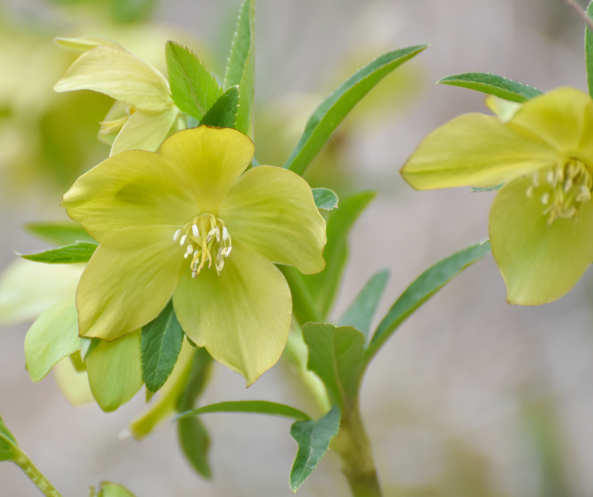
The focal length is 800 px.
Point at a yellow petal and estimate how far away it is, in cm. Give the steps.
Pixel: (475, 154)
Edges: (404, 166), (561, 154)
Apparent size = sqrt((561 - 404)^2 + (166 - 154)^2) = 157 px
Real size ≈ 2.9 cm
Depth = focal length * real size / apparent size = 800 * 2.9 / 157 = 14.8 cm
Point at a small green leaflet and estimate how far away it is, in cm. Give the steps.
Pixel: (344, 105)
Edges: (284, 167), (417, 45)
Apparent size = sqrt((417 - 284)^2 + (167 - 45)^2) = 180 px
Real size ≈ 3.9 cm
Depth = focal length * real size / apparent size = 800 * 3.9 / 180 = 17.3 cm
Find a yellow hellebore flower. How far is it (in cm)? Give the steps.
Pixel: (196, 245)
Edges: (64, 203), (321, 269)
Apparent size = sqrt((321 - 64)^2 + (269 - 203)^2) = 265 px
Real size ≈ 5.2 cm
Depth = focal length * real size / apparent size = 800 * 5.2 / 265 = 15.7 cm
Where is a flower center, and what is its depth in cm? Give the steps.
Pixel: (204, 242)
Edges: (198, 216), (219, 275)
Apparent size = sqrt((219 - 198)^2 + (275 - 216)^2) = 63 px
Real size ≈ 1.3 cm
Depth = focal length * real size / apparent size = 800 * 1.3 / 63 = 16.5 cm
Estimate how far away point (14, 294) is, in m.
0.185
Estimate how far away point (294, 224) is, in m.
0.152
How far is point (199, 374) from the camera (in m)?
0.197
